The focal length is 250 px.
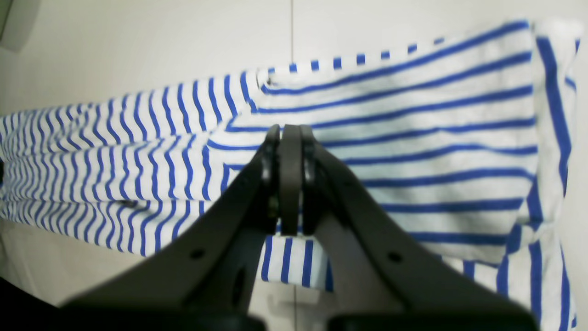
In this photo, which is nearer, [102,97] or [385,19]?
[385,19]

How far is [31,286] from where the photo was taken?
33.6 cm

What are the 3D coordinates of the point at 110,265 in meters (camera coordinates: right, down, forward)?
(-0.210, 0.113, 0.285)

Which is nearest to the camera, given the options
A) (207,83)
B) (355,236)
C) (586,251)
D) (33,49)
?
(355,236)

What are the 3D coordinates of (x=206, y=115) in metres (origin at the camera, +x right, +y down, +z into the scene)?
(-0.083, -0.047, 0.235)

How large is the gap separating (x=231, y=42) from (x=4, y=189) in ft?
1.33

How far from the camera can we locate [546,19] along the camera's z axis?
15.4 cm

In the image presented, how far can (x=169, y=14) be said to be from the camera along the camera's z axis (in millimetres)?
267

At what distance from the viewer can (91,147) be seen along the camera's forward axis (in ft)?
0.93

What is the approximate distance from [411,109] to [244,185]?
0.464 feet

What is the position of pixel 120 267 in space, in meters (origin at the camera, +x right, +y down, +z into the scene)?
(-0.194, 0.113, 0.278)

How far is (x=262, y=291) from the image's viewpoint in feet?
0.73

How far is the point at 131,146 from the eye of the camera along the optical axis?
0.26 m

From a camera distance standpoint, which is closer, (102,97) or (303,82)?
(303,82)

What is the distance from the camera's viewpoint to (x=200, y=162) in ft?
0.74

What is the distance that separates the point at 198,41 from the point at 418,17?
20.2 cm

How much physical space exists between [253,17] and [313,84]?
9.3 centimetres

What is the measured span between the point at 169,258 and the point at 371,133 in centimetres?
16.1

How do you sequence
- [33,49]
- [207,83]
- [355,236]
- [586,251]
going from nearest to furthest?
1. [355,236]
2. [586,251]
3. [207,83]
4. [33,49]

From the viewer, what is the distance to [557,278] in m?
0.15

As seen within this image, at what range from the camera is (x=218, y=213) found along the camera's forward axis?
0.07m

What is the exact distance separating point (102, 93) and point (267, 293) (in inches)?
11.62

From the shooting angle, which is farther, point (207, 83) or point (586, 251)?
point (207, 83)
